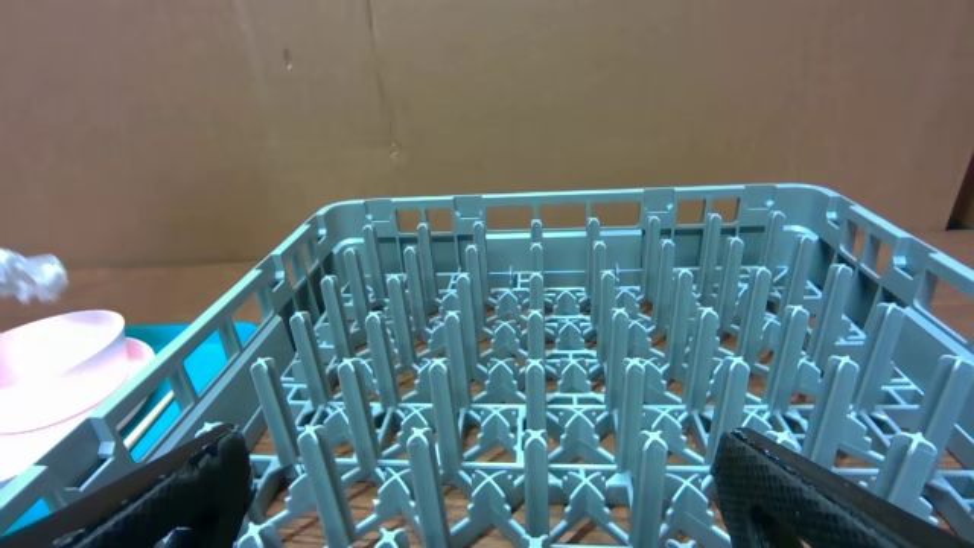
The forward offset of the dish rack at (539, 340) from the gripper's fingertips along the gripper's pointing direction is 27 cm.
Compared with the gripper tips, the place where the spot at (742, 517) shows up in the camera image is lower.
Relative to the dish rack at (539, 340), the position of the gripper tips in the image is lower.
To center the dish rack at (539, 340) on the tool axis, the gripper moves 4 cm right and 14 cm down.
